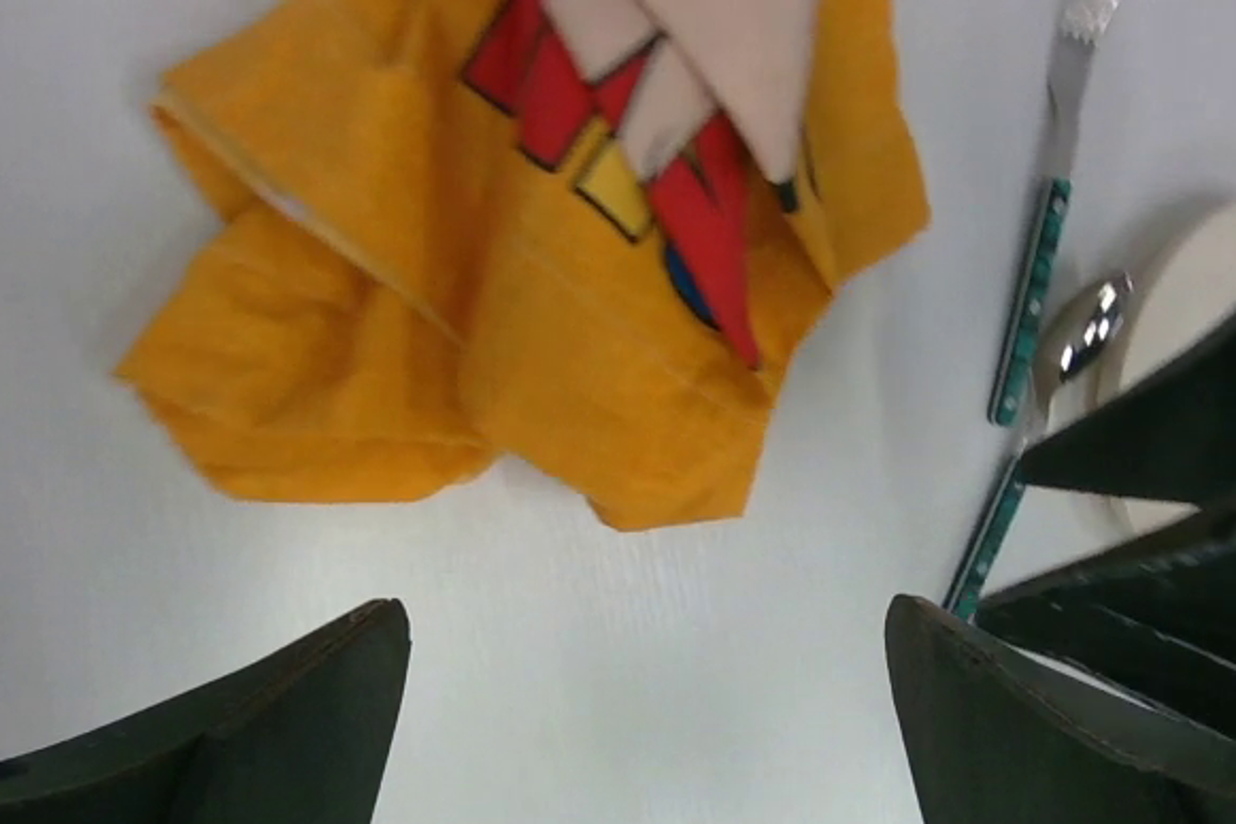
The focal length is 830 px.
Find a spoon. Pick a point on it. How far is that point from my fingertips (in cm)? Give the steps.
Where the fingertips would meet: pixel (643, 619), depth ≈ 14.9 cm
Spoon: pixel (1088, 324), depth ≈ 39.6 cm
Forward = object depth − fingertip depth = 39.6 − 14.9 = 24.7 cm
Right of the fingertips ≈ 21.5 cm
Down from the fingertips ≈ -10.9 cm
Straight-line distance = √(forward² + right² + down²) = √(24.7² + 21.5² + (-10.9)²) = 34.5 cm
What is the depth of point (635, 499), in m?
0.267
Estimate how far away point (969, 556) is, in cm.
41.8
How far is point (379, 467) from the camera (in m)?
0.270
